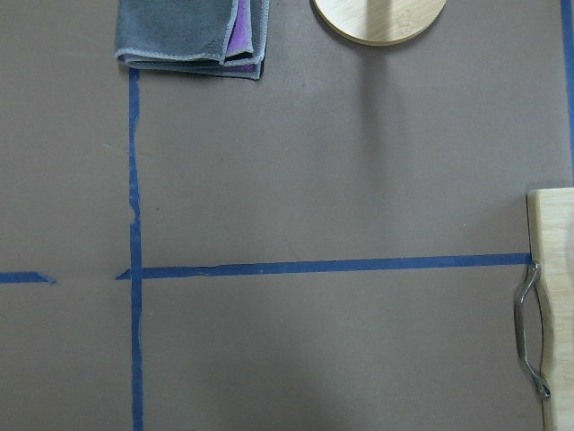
Looking at this photo, what's the depth of the spot at column 272, row 43?
Answer: approx. 383 mm
Please report the distance between the lens and the spot at column 296, row 114.
Answer: approx. 380 mm
The spot at column 366, row 243 — depth?
Answer: approx. 374 mm
Does the spot at column 496, row 239 lie beyond 300 mm of the camera? True or false?
Answer: true
the spot at column 395, row 53 further than 220 mm from cam
True or false?
Answer: true
